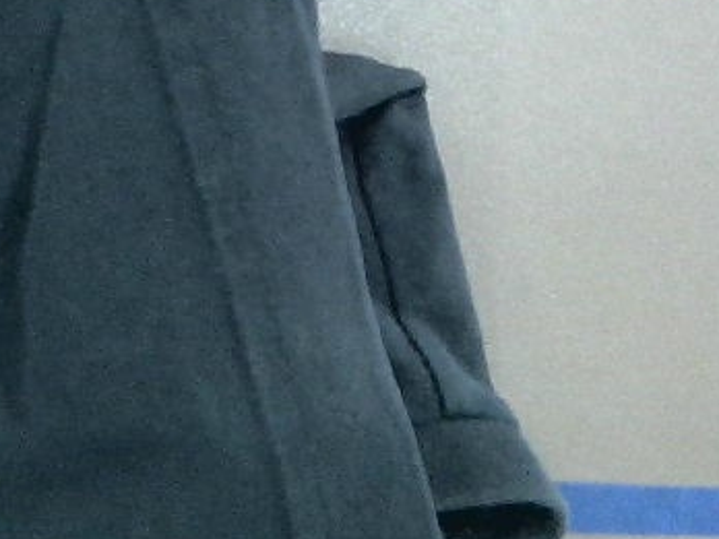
What is the distance between the camera and the spot at column 46, row 164 in inches?
5.5 inches from the camera.

Quick sanity check: the spot at column 412, row 521 more than 3 inches out from the camera? Reply YES or NO.
YES

How far is the spot at column 414, row 331 from where the picture was taken in inches?
The spot at column 414, row 331 sits about 6.9 inches away.

Of the two, the spot at column 534, row 85 and the spot at column 182, row 98, which one is farther back?
The farther one is the spot at column 534, row 85.

Work out which of the spot at column 480, row 416 and the spot at column 160, row 504 is closer to the camera.
the spot at column 160, row 504

Distance from the spot at column 414, row 331 to the spot at column 160, row 504 in inches?
About 2.2 inches.

Find the real distance, not the image one, between the spot at column 182, row 98 and the spot at column 534, row 85. Answer in inches.
3.3 inches

